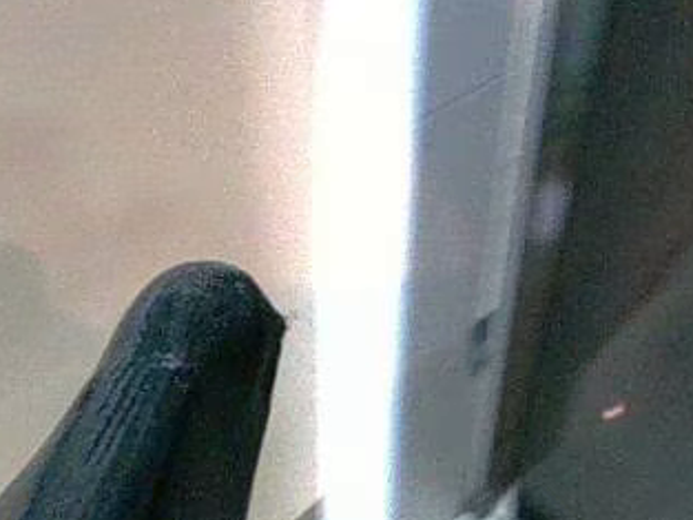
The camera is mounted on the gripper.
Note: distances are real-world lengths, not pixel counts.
Measured point to point, the spot at pixel (395,189) and the spot at pixel (288,184) are 83 millimetres apart.
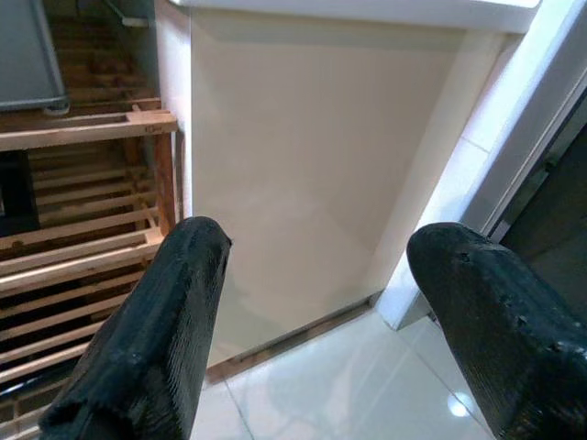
Measured point to point, the spot at pixel (76,122) and the spot at pixel (447,176) are 676 millimetres apart.
